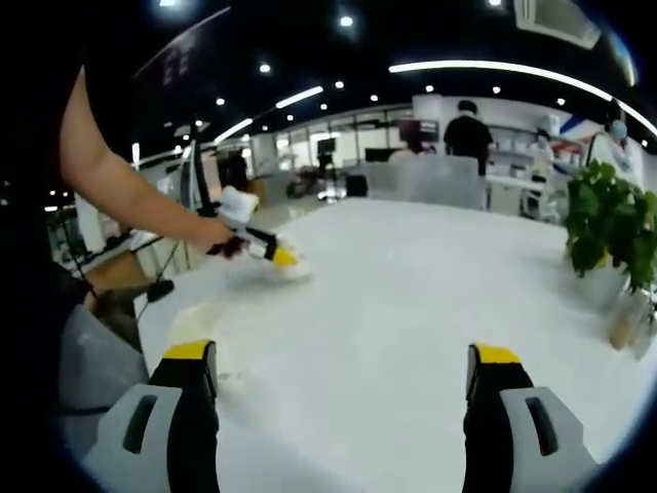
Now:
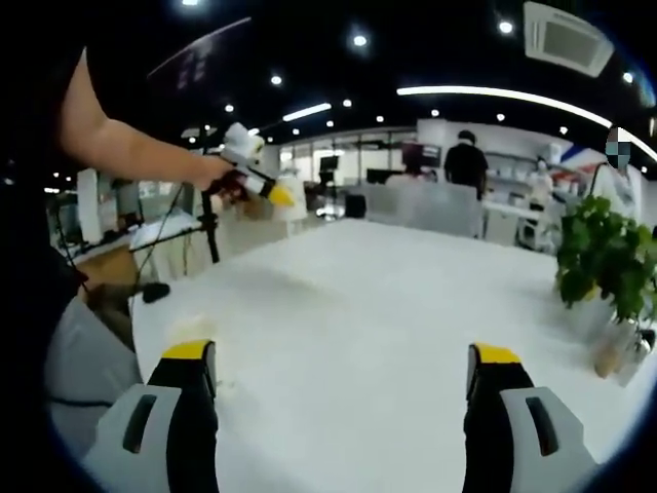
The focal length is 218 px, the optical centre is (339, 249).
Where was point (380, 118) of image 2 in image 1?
[374, 97]
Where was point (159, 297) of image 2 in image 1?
[163, 294]
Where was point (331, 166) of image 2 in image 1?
[328, 149]
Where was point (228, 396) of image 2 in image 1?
[236, 388]
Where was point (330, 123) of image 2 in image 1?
[323, 106]
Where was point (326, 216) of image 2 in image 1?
[328, 198]
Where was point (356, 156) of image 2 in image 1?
[353, 137]
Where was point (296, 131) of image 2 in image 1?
[290, 117]
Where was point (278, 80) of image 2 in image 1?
[267, 68]
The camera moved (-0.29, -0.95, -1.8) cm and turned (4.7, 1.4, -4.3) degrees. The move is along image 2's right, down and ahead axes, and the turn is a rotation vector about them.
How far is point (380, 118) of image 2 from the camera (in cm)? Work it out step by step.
In image 1: (374, 97)
Lens distortion: too large to triangulate
Estimated depth ≈ 468.8 cm
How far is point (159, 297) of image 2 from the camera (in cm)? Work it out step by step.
In image 1: (163, 294)
Lens distortion: too large to triangulate
Estimated depth ≈ 43.6 cm
